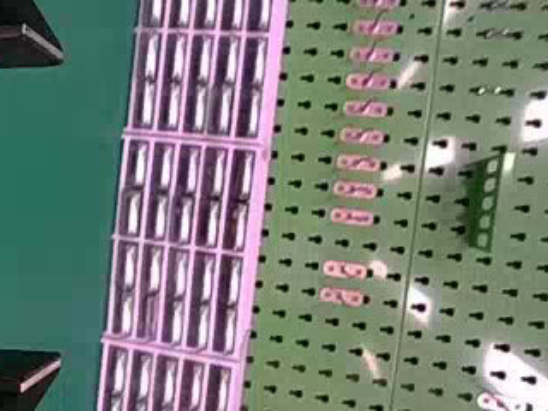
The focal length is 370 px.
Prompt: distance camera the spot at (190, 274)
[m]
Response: ~0.565 m

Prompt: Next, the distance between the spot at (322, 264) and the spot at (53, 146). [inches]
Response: ~19.2 in

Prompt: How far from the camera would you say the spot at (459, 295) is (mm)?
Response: ~686 mm

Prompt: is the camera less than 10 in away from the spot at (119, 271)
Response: No

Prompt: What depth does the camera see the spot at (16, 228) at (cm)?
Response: ~37.7 cm

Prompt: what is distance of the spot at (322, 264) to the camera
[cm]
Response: ~70.3 cm

